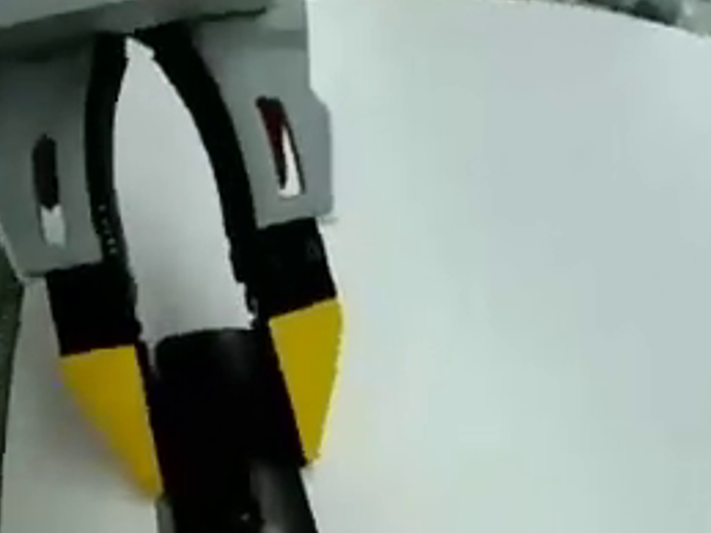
In camera coordinates, the spot at (594, 322) has a depth of 9 inches.
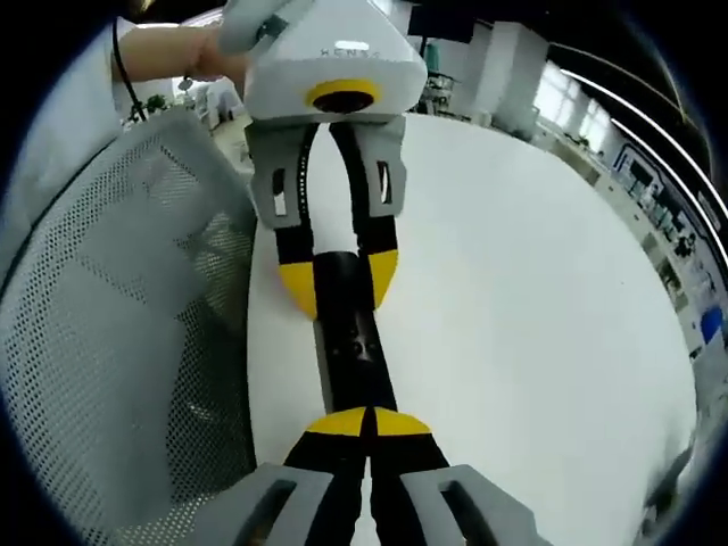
In camera coordinates, the spot at (382, 328) has a depth of 7 inches.
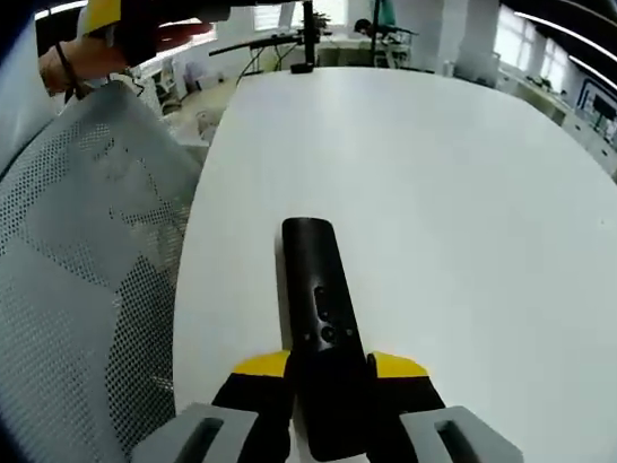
In camera coordinates, the spot at (206, 299) has a depth of 6 inches.
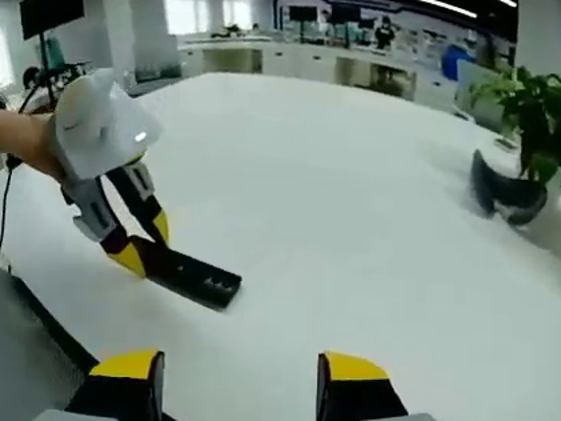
In camera coordinates, the spot at (77, 343) has a depth of 8 inches.
